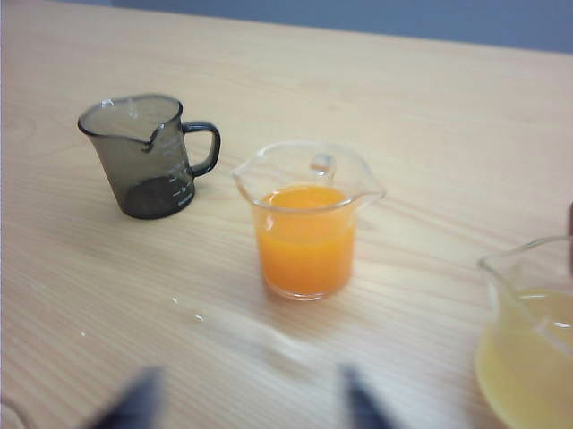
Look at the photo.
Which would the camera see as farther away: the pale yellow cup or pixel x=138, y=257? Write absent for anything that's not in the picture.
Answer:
Pixel x=138, y=257
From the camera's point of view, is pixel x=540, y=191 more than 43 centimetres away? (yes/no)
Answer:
No
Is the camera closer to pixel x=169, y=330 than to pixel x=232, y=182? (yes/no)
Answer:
Yes
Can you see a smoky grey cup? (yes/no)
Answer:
Yes
